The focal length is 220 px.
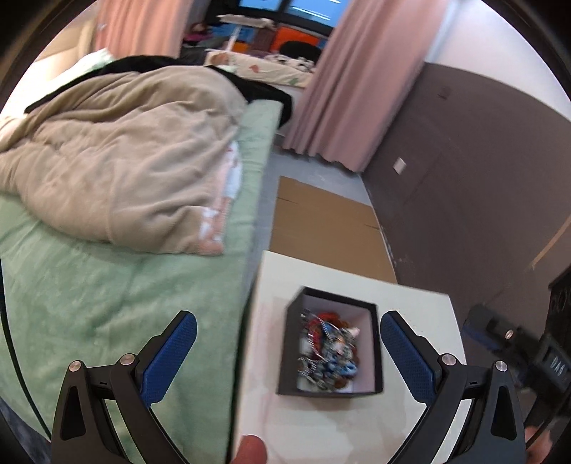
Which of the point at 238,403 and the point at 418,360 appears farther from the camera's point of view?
the point at 238,403

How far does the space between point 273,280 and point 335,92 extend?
55.81 inches

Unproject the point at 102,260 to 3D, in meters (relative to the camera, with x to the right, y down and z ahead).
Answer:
(-0.250, 0.017, 0.219)

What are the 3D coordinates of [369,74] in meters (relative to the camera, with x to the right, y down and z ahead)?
(0.537, -1.142, 1.034)

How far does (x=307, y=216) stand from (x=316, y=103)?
0.81 m

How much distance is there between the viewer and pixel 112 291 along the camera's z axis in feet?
0.68

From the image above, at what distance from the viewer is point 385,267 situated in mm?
1099

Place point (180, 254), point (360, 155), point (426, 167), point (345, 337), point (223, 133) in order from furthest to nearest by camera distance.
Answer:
point (360, 155)
point (426, 167)
point (223, 133)
point (180, 254)
point (345, 337)

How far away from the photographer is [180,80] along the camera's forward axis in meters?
0.37

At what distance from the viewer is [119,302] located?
20.4 cm

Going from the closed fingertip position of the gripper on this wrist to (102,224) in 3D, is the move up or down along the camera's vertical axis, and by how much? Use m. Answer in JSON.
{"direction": "up", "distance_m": 0.064}

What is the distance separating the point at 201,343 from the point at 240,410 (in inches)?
3.42

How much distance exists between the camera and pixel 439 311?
0.37 metres

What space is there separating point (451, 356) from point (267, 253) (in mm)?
287

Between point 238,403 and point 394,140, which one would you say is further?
point 394,140

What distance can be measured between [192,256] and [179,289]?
0.05 m

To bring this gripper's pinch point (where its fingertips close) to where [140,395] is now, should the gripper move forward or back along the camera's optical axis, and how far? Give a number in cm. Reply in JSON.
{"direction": "back", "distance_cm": 8.5}

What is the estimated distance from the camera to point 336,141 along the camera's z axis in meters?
1.46

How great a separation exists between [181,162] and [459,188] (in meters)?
1.05

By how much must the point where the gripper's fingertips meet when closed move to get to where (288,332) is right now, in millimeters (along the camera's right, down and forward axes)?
(1, 63, 113)

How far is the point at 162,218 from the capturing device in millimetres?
248

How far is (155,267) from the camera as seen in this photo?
252 millimetres

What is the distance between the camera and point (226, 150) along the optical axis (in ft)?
1.47

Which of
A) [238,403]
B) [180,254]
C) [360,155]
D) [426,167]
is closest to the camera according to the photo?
[238,403]

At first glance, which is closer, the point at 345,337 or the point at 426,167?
the point at 345,337

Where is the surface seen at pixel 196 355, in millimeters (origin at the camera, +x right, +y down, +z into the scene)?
(-101, 118, 208)

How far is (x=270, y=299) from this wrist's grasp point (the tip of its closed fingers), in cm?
15.6
